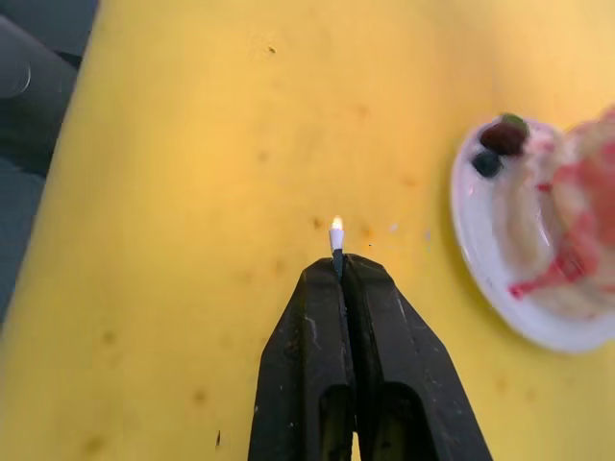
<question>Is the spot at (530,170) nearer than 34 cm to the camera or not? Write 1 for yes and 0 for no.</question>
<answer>1</answer>
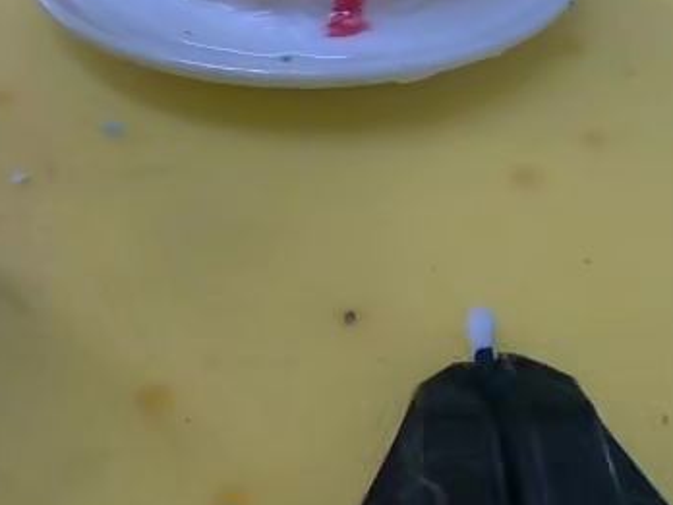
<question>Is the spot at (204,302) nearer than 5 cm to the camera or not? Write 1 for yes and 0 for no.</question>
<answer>0</answer>
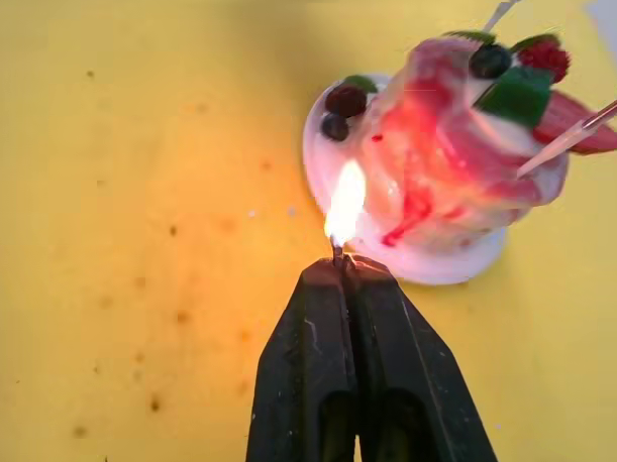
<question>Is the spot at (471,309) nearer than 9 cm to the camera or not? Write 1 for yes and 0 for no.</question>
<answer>0</answer>
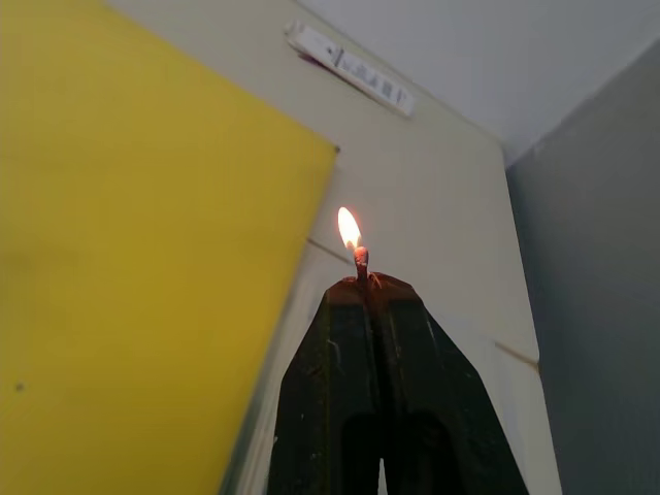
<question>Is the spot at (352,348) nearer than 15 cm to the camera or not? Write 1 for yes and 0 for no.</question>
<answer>1</answer>
